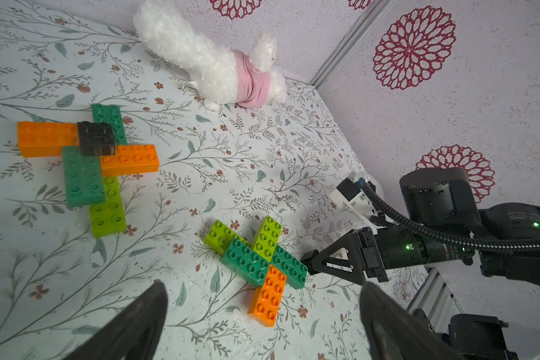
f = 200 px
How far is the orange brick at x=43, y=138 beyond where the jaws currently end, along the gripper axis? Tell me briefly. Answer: Around 156 millimetres forward.
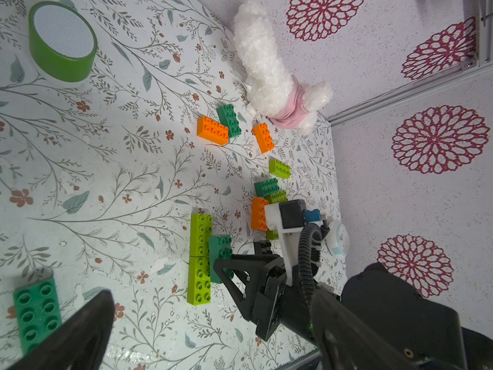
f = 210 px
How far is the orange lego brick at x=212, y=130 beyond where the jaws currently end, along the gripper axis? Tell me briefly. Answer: Around 323 millimetres forward.
